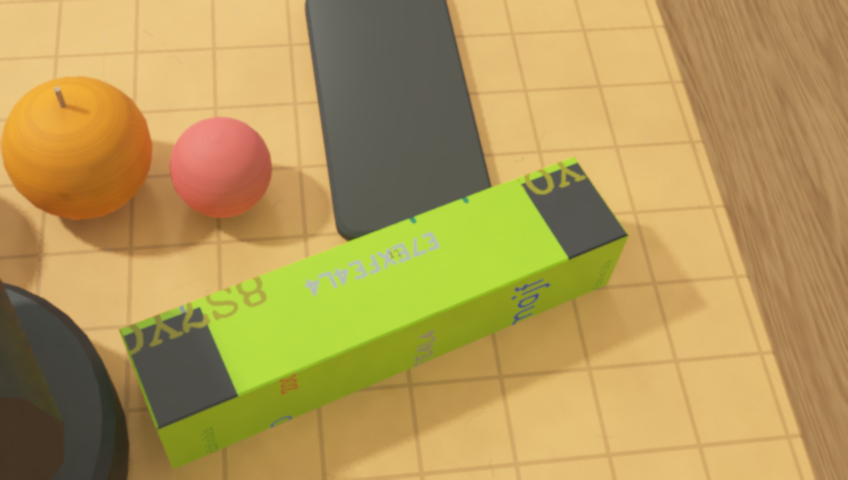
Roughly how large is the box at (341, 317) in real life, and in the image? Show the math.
Physical size: about 19.3 cm
Endpoints: (145, 399), (608, 206)
Apparent size = sqrt((608 - 145)^2 + (399 - 206)^2) = 502 px
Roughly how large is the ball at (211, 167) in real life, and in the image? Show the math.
Physical size: about 4.1 cm
Endpoints: (170, 167), (271, 167)
Apparent size = 271 - 170 = 101 px
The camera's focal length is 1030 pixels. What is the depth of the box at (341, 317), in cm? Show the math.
Depth = focal length * physical size / apparent size = 1030 * 19.3 / 502 = 39.6 cm
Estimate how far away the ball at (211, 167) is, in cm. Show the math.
Depth = focal length * physical size / apparent size = 1030 * 4.1 / 101 = 41.8 cm
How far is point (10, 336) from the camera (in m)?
0.28
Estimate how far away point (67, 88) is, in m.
0.41
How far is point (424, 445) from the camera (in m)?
0.40
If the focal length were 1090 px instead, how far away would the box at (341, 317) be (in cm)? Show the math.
Depth = focal length * physical size / apparent size = 1090 * 19.3 / 502 = 41.9 cm
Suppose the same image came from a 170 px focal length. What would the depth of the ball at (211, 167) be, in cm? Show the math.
Depth = focal length * physical size / apparent size = 170 * 4.1 / 101 = 6.9 cm
